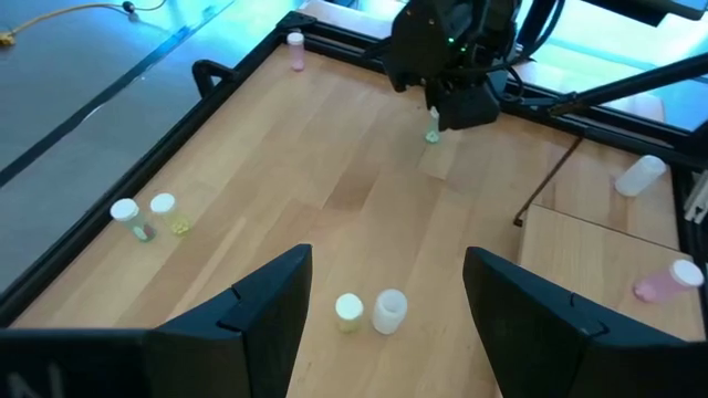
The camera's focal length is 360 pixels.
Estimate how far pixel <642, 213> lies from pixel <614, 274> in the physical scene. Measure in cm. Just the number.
17
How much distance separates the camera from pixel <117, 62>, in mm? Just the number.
1995
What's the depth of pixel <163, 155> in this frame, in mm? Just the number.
515
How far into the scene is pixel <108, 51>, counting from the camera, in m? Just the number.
2.04
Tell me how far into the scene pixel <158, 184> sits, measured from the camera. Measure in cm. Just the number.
50
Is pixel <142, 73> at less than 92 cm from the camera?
no
